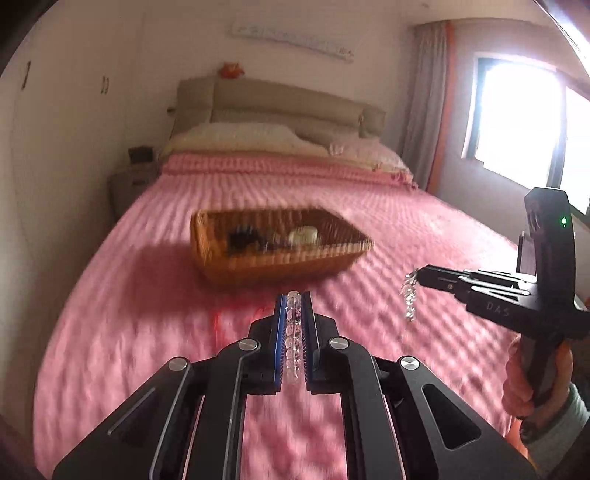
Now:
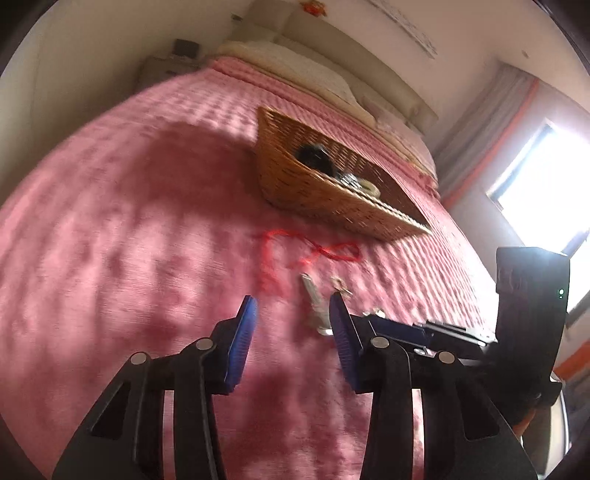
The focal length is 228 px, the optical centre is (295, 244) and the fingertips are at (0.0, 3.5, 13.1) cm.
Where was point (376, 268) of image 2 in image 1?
[325, 302]
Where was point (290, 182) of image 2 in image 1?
[218, 273]
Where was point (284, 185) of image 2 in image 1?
[217, 276]
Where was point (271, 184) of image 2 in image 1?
[213, 277]
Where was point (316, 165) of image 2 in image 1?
[248, 241]
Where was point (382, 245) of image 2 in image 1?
[334, 277]
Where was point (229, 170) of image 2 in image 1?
[187, 273]
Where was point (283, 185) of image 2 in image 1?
[216, 276]
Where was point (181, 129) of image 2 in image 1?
[148, 251]
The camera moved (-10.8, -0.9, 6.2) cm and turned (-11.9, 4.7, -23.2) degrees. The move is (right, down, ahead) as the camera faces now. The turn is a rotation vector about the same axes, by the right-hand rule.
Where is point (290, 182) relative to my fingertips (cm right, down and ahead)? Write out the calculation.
In image 1: (218, 273)
Lens distortion: small
Corrected for the turn = (218, 273) rotated by (11.9, -4.7, 23.2) degrees = (200, 189)
Shift in x = 200 - 290 = -90 px
Pixels from centre = 200 - 295 = -95 px
Depth = (focal length · move right - pixels from centre · move ahead) / shift = (228 · (-10.8) - (-95) · 6.2) / (-90) = (-2462.4 - (-589)) / (-90) = -1873.4 / (-90) = 20.8 cm
Right of the camera = (x - centre x) · depth / focal length = (290 - 295) · 20.8 / 228 = -0.5 cm
Down from the camera = (y - centre y) · depth / focal length = (182 - 244) · 20.8 / 228 = -5.7 cm
From the fingertips = (right, down, depth) - fingertips = (-0.5, -5.7, 20.8) - (0.0, 3.5, 13.1) = (-0.5, -9.2, 7.7) cm
If I closed now, would that point be between the fingertips? no
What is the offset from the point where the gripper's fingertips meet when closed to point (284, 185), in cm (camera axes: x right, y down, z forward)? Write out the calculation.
In image 1: (217, 276)
Lens distortion: small
Corrected for the turn = (217, 276) rotated by (11.9, -4.7, 23.2) degrees = (198, 191)
Shift in x = 198 - 284 = -86 px
Pixels from centre = 198 - 295 = -97 px
Depth = (focal length · move right - pixels from centre · move ahead) / shift = (228 · (-10.8) - (-97) · 6.2) / (-86) = (-2462.4 - (-601.4)) / (-86) = -1861 / (-86) = 21.6 cm
Right of the camera = (x - centre x) · depth / focal length = (284 - 295) · 21.6 / 228 = -1.0 cm
Down from the camera = (y - centre y) · depth / focal length = (185 - 244) · 21.6 / 228 = -5.6 cm
From the fingertips = (right, down, depth) - fingertips = (-1.0, -5.6, 21.6) - (0.0, 3.5, 13.1) = (-1.0, -9.1, 8.5) cm
If I closed now, would that point be between the fingertips? no
